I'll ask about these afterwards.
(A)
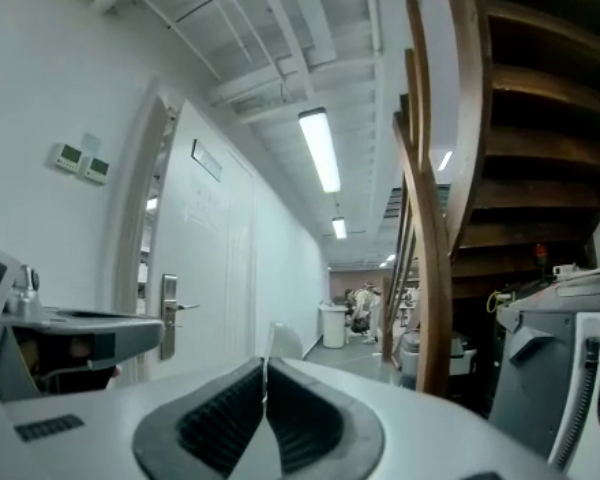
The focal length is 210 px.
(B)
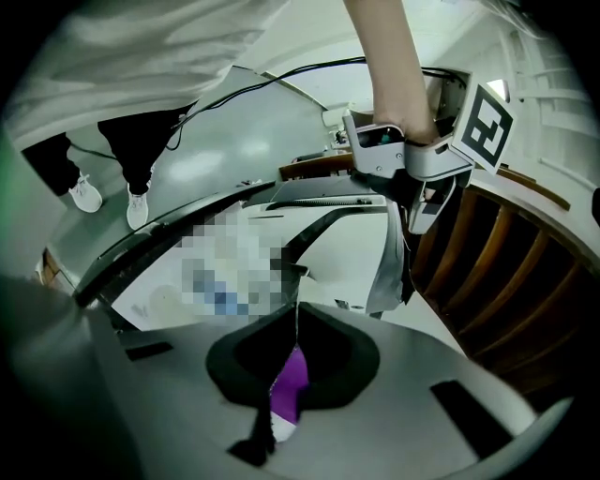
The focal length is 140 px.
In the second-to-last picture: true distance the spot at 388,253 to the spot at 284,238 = 7.8 ft
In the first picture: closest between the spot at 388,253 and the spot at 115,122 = The spot at 115,122
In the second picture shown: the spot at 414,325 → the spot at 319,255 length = 4.8 ft
